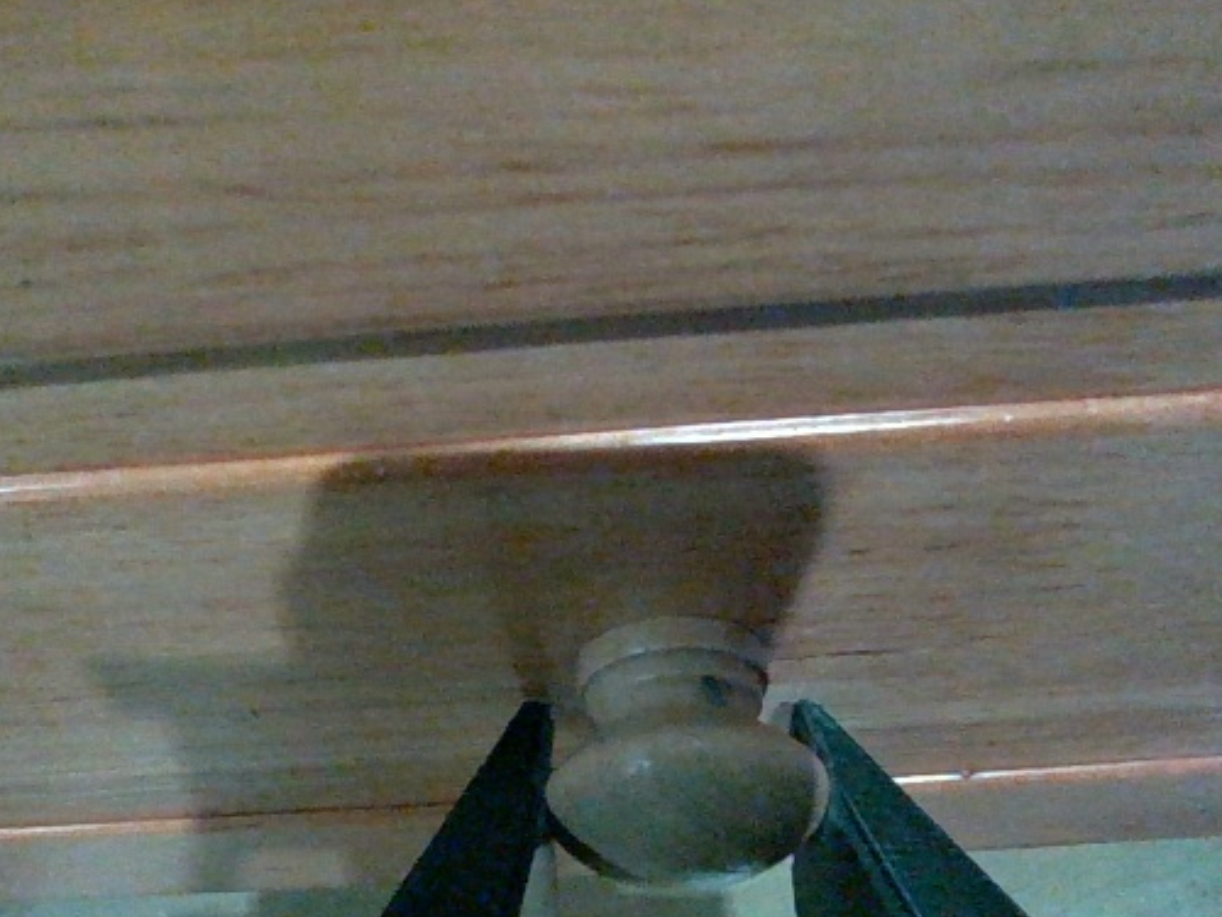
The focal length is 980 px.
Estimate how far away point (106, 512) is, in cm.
7.0
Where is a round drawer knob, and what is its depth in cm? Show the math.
Location: (685, 781)
Opposite edges: (683, 888), (696, 619)
Span in pixels = √((696 − 683)² + (888 − 619)²) = 269 px
Actual span ≈ 2.3 cm
Distance = focal length × actual span ÷ span in pixels = 980 × 2.3 ÷ 269 = 8.4 cm
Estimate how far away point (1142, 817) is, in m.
0.138
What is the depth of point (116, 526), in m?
0.071
